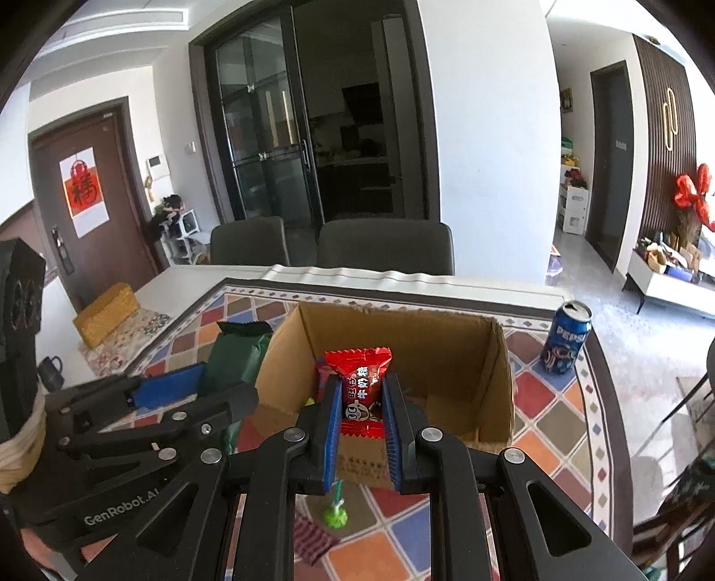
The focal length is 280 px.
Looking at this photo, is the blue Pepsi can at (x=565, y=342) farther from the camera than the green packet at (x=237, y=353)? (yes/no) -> Yes
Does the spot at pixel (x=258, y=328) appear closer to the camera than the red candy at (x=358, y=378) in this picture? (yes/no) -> No
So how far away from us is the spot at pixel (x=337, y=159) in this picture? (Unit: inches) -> 125.6 inches.
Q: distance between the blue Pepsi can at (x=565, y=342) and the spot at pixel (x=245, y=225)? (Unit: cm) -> Best guess: 99.5 centimetres.
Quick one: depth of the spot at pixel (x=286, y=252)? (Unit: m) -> It's about 0.896 metres away.
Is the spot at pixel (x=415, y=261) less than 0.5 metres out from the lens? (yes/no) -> No
